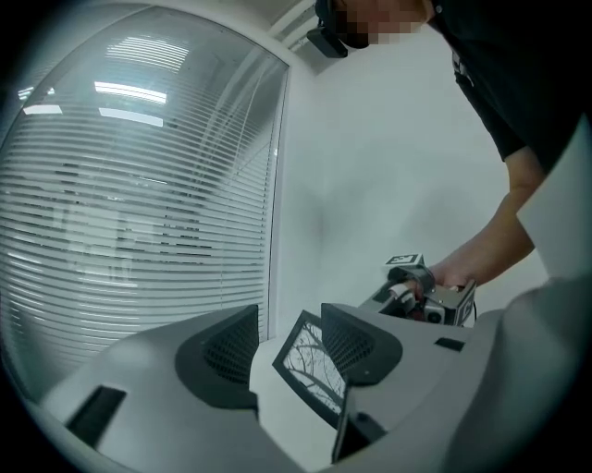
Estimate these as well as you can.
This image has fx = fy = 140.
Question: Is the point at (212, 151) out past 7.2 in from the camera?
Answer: yes

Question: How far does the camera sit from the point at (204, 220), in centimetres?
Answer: 36.5 cm, roughly.

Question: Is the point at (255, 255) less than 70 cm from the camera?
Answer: yes

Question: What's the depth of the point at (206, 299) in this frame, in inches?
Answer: Roughly 13.8 in from the viewpoint.

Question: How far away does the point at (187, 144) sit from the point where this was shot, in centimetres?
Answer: Roughly 31.4 cm.

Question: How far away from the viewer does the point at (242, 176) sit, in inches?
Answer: 17.8 in.

